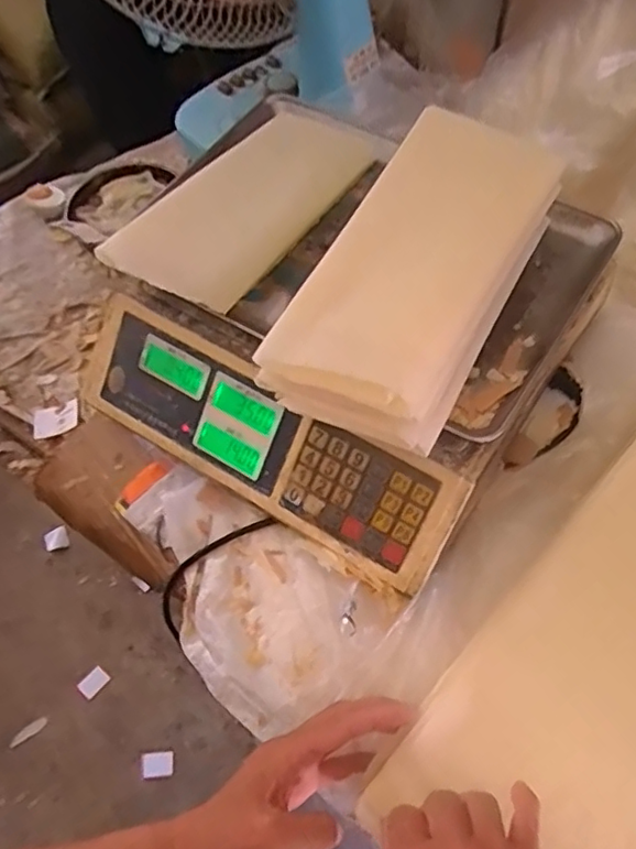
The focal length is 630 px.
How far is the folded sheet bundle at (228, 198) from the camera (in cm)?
48.2
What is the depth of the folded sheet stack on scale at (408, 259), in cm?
42.2
